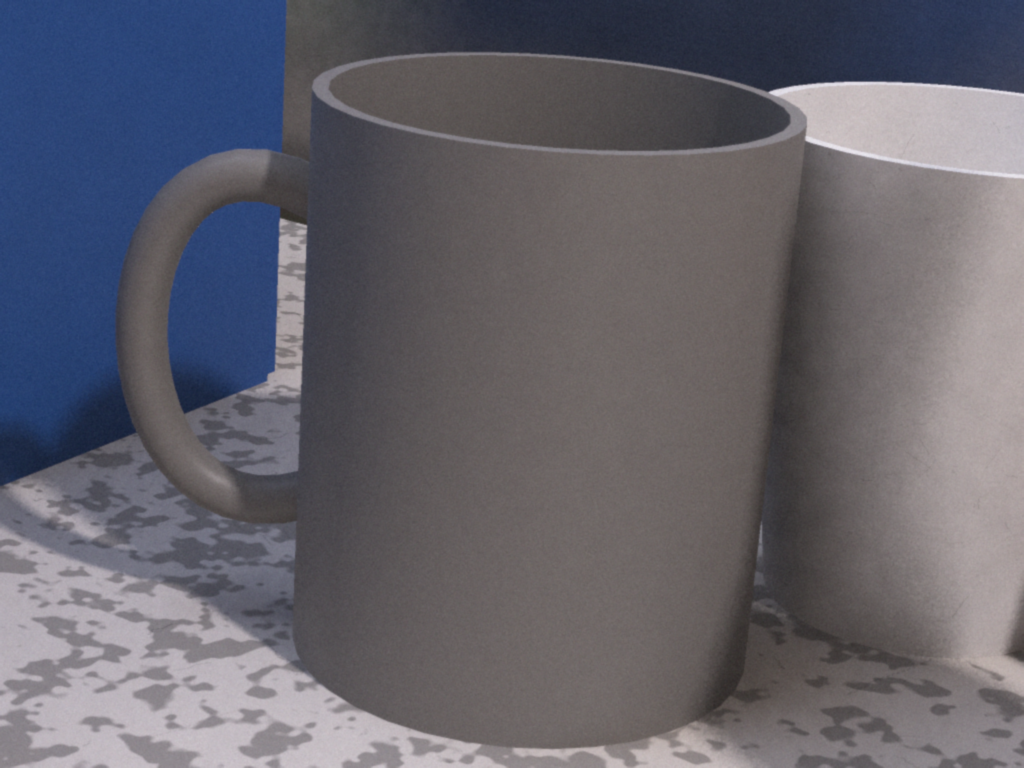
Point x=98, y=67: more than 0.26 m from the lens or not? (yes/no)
yes
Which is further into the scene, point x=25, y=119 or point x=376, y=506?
point x=25, y=119
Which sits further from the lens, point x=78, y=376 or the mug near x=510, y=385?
point x=78, y=376
